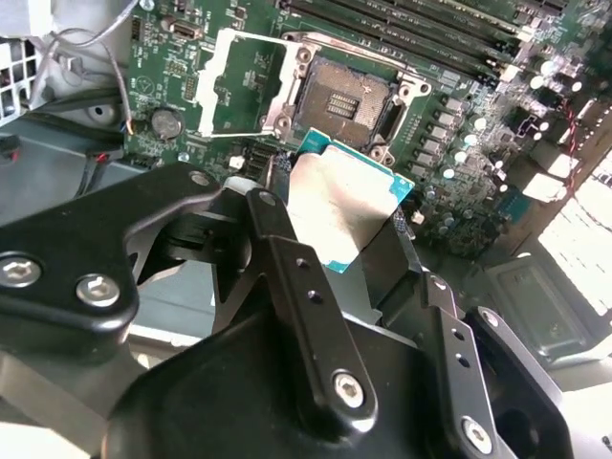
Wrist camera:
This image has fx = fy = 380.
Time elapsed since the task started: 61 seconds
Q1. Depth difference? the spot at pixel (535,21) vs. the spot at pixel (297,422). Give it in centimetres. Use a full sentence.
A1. Depth-wise, the spot at pixel (535,21) exceeds the spot at pixel (297,422) by 16.6cm.

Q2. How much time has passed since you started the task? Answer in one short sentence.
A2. 61 seconds have passed since the task started.

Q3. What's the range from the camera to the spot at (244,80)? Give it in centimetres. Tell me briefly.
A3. The camera is separated from the spot at (244,80) by 25.2cm.

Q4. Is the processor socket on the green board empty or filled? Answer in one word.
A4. Empty

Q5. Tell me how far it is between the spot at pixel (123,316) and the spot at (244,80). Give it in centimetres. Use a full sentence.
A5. The spot at (244,80) lies at a distance from the spot at pixel (123,316) of about 22.2cm.

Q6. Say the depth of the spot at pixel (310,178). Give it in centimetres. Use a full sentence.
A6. The spot at pixel (310,178) appears at a camera distance of 14.1cm.

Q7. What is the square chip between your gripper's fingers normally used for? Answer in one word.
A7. Computing

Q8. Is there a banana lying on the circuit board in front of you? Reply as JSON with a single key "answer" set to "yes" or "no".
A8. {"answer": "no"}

